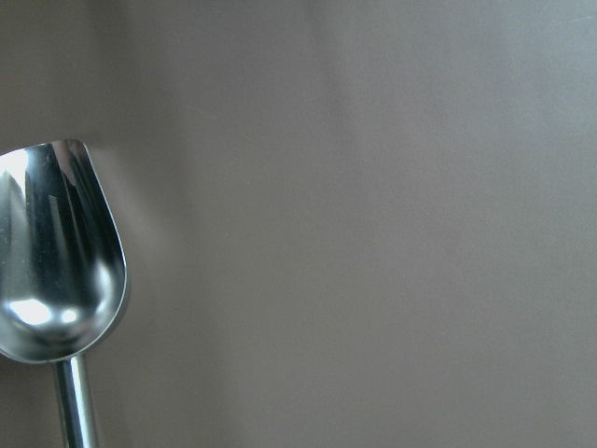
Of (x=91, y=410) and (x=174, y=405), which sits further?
(x=174, y=405)

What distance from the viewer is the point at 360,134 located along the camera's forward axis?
1.015ft

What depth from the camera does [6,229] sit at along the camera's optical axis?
0.921 feet

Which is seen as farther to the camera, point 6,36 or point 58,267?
point 6,36

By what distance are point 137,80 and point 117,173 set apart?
0.067 meters

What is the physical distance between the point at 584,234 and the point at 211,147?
0.279 metres

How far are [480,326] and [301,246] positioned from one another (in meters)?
0.143

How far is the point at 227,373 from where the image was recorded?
0.310 metres

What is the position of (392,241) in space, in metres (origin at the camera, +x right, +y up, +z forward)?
(0.067, -0.013, 0.312)

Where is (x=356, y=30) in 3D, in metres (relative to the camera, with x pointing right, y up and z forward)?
(0.041, 0.137, 0.308)

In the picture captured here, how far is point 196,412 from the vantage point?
31.0 centimetres

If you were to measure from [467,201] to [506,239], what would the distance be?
1.58 inches

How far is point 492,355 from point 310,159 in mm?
195

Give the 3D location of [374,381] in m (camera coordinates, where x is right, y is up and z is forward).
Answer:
(0.054, -0.115, 0.313)

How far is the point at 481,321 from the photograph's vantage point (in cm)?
31.4

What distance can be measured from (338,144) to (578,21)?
0.648ft

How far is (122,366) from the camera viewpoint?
309 millimetres

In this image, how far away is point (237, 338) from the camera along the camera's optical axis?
310 millimetres

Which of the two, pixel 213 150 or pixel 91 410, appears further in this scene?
pixel 213 150

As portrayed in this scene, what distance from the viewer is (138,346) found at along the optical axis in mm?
309

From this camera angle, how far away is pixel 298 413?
0.312 m
